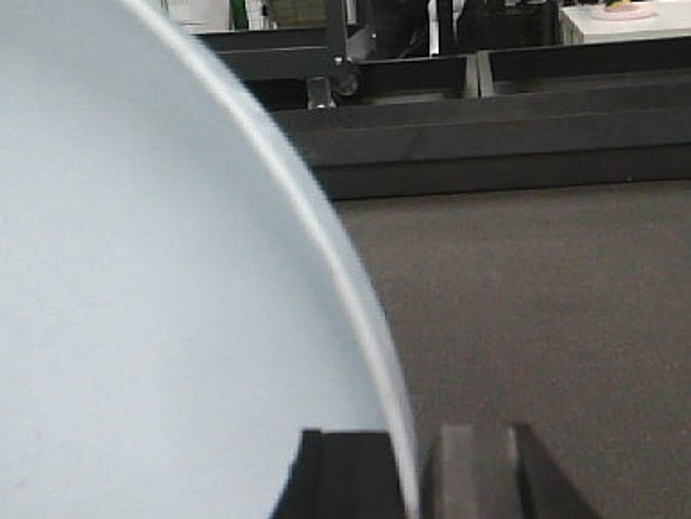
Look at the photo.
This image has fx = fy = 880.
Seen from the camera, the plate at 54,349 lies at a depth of 15.2cm.
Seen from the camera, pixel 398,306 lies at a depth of 75.7cm.
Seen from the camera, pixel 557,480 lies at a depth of 9.5cm.
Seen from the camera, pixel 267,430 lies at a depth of 14.2cm.
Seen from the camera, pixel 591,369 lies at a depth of 62.4cm.
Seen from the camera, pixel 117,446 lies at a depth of 15.1cm.
